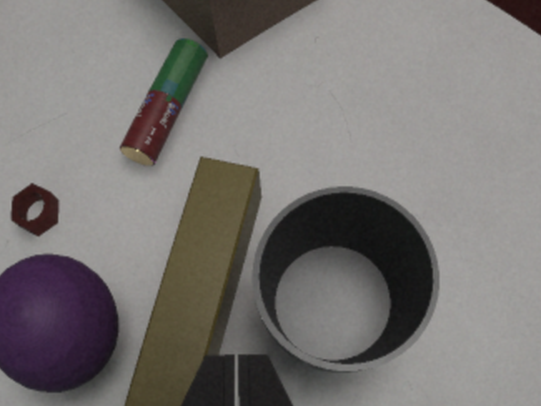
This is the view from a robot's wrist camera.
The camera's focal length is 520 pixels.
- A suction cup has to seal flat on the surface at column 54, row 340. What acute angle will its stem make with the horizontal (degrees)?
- about 55 degrees
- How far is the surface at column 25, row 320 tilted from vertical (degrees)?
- about 81 degrees
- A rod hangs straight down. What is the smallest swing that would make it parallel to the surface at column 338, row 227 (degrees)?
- about 7 degrees
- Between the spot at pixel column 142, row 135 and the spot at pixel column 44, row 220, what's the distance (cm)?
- about 5 cm
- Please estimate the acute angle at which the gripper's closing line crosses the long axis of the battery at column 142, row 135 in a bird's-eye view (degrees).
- about 68 degrees
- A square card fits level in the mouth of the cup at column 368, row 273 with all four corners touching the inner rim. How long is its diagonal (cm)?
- about 4 cm
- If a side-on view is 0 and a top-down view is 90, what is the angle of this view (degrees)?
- about 69 degrees
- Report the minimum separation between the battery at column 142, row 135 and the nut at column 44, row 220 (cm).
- about 3 cm
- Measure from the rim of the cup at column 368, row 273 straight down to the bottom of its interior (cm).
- about 4 cm
